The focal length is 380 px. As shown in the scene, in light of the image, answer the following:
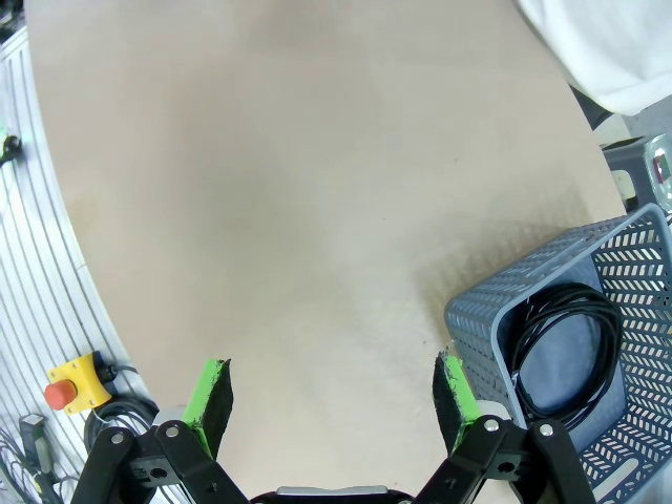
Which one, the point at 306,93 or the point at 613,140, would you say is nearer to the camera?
the point at 306,93

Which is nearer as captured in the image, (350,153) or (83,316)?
(350,153)

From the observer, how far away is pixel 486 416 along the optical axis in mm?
95

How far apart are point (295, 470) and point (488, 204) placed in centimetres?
34.7

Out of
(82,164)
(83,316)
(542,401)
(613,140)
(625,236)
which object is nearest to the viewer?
(625,236)

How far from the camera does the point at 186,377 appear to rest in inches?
13.77

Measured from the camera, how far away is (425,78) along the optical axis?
36.3 centimetres

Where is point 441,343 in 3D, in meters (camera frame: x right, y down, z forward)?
(0.106, 0.085, 0.368)

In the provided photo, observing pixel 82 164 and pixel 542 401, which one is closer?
pixel 82 164

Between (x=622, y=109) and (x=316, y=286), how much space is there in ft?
1.42

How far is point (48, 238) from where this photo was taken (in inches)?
18.50

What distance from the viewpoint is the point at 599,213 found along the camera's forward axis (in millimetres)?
381

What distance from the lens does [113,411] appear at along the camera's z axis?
1.499 feet

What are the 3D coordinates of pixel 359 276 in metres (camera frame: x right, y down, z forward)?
(0.022, 0.016, 0.361)

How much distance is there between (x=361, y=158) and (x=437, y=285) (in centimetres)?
14.5

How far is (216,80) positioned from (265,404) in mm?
334

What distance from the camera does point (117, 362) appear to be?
1.564 feet

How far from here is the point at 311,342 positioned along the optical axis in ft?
1.18

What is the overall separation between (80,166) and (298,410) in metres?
0.35

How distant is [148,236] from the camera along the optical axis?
0.34 m

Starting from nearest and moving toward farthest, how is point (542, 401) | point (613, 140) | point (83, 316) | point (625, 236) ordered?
point (625, 236) → point (542, 401) → point (83, 316) → point (613, 140)

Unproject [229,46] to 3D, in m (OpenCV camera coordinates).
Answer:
(-0.114, -0.227, 0.348)
